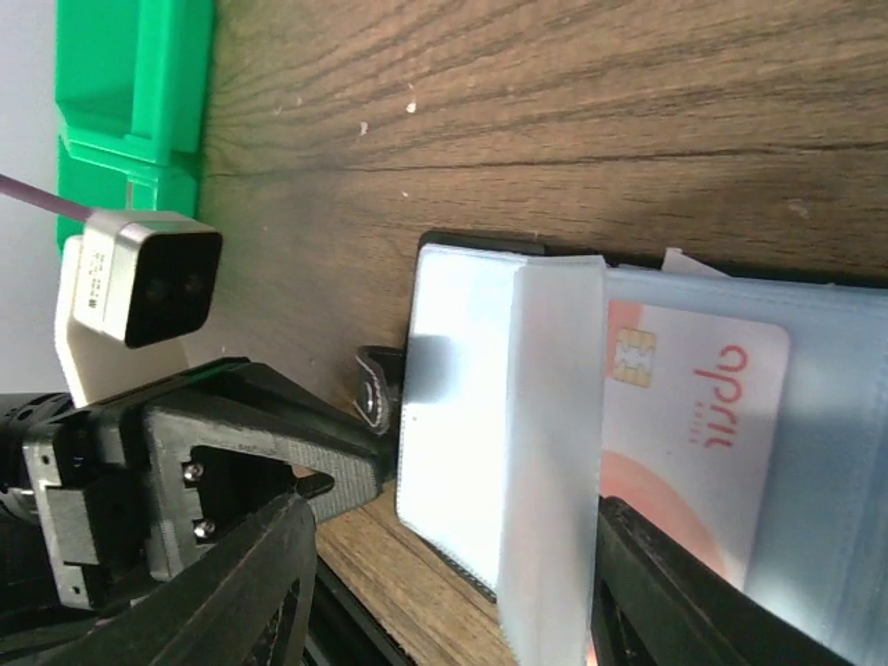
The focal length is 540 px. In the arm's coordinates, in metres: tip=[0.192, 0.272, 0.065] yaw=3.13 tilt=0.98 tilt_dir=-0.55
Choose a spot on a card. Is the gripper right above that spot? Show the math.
Card: pixel (695, 380)
Going straight down, the gripper lands at: (592, 489)
Error right in the picture ≈ 0.023 m
Error up in the picture ≈ 0.026 m
Picture right, in the arm's axes = (cos(yaw), sin(yaw)) = (cos(3.13), sin(3.13)) = (-1.000, 0.012)
Picture up, in the arm's axes = (-sin(yaw), cos(yaw)) = (-0.012, -1.000)
Move = error right × picture right + error up × picture up = 0.023 × (-1.000, 0.012) + 0.026 × (-0.012, -1.000) = (-0.023, -0.026) m
Goal = tip + move = (0.192, 0.272) + (-0.023, -0.026) = (0.169, 0.246) m
Distance to move = √((-0.023)² + (-0.026)²) = 0.035 m
Lined up (within 0.02 m)? 0.035 ≥ 0.02, so no
